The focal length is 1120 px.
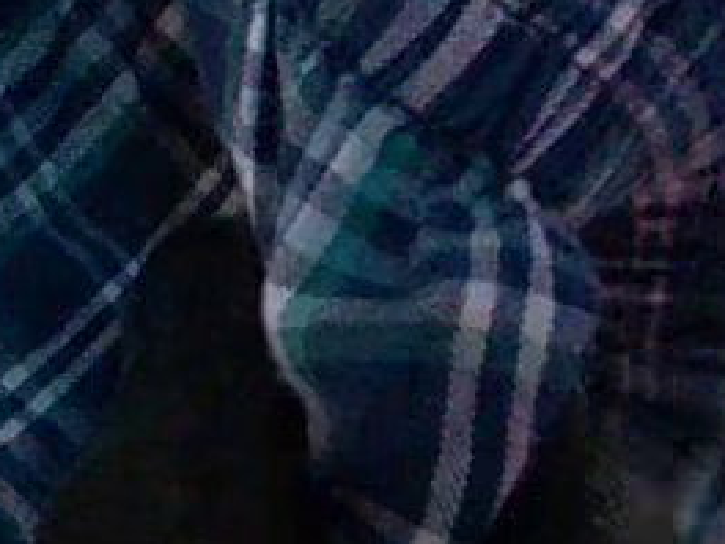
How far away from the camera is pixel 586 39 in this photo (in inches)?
2.79

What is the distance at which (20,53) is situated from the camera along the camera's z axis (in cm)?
9.8

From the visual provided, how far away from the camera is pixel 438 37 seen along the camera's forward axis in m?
0.07

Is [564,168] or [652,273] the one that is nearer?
[564,168]

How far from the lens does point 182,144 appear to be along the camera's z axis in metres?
0.10

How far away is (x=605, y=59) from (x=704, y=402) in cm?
4.5

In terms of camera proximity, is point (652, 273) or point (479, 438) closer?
point (479, 438)

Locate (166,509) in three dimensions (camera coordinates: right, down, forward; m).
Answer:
(-0.011, 0.013, 0.059)

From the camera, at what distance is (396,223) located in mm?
63

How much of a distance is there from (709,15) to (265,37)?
0.099ft

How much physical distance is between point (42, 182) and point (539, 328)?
5.6 cm

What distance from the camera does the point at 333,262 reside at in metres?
0.06

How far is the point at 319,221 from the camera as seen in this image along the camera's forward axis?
2.46 inches

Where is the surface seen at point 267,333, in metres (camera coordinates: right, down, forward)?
(-0.005, 0.003, 0.062)

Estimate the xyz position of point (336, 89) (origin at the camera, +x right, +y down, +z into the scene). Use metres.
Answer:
(-0.002, -0.011, 0.067)

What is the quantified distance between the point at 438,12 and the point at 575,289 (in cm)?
1.9

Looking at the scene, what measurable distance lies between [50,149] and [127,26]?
1.4 cm

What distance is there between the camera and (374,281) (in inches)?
2.41

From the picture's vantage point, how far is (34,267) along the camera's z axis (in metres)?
0.10
